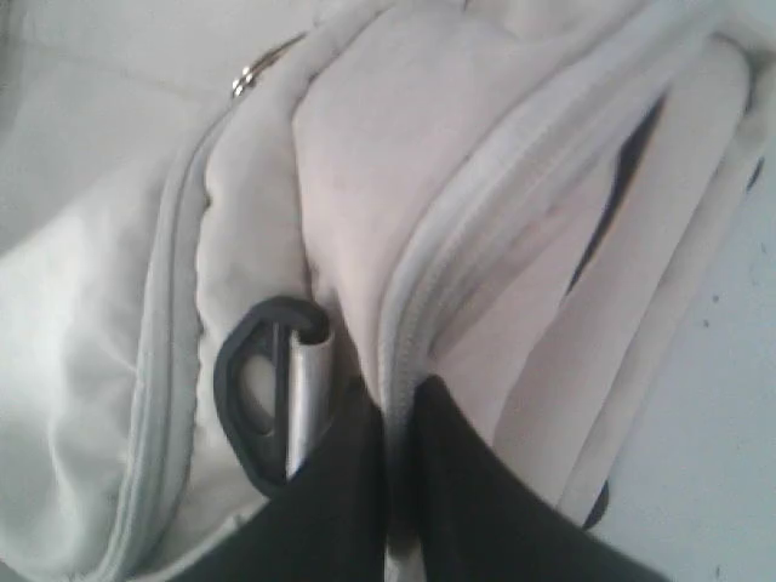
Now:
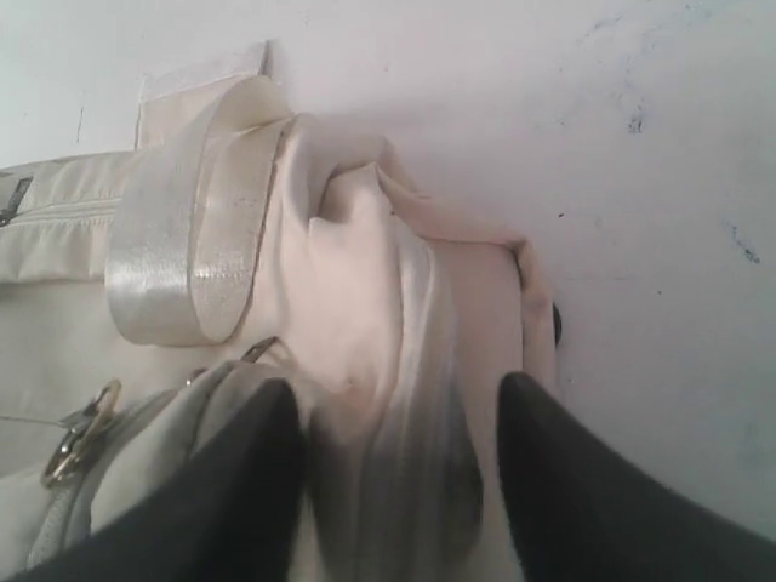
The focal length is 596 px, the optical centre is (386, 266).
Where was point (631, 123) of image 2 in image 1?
out of view
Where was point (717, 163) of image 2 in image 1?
out of view
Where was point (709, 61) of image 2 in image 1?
out of view
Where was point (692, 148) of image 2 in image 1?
out of view
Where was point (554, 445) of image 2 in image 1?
on the gripper
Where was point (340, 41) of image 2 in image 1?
out of view
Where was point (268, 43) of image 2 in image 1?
out of view
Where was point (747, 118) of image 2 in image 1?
out of view
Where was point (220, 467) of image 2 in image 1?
on the gripper
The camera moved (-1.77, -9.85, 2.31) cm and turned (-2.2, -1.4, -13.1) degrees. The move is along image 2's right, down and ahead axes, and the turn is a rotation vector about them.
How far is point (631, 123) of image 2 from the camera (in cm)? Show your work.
In image 1: out of view, so can't triangulate
Depth ≈ 26.5 cm
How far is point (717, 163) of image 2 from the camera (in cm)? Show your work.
In image 1: out of view, so can't triangulate
Depth ≈ 24.6 cm
